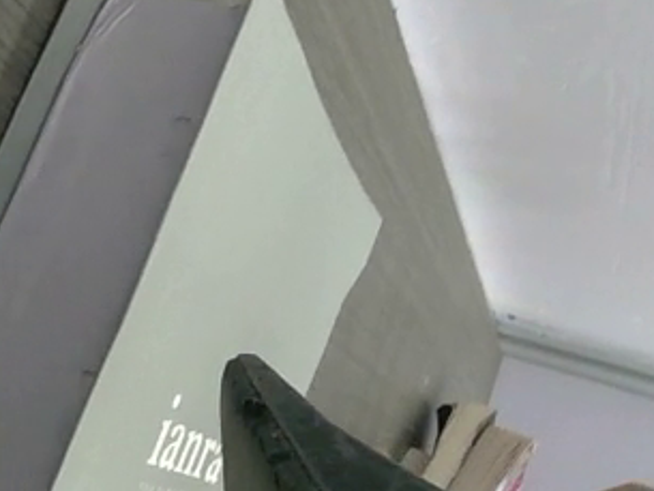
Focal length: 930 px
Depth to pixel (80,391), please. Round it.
18 cm
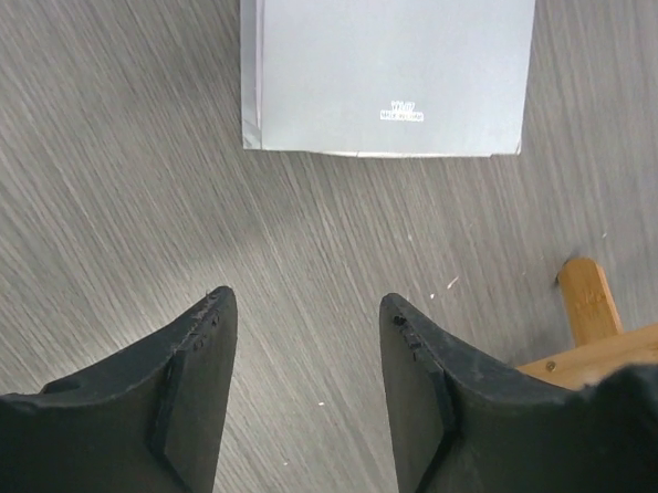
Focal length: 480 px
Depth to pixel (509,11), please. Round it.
26 cm
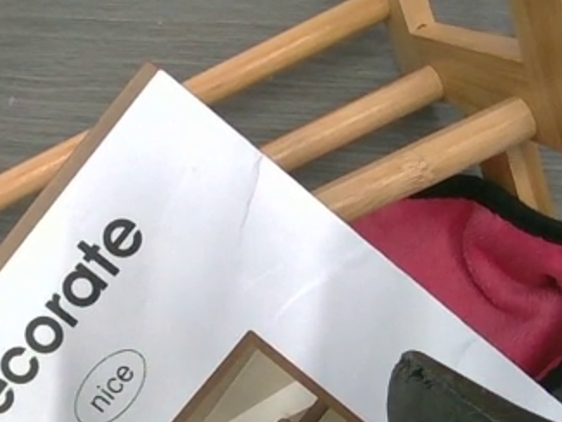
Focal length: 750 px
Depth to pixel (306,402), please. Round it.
21 cm
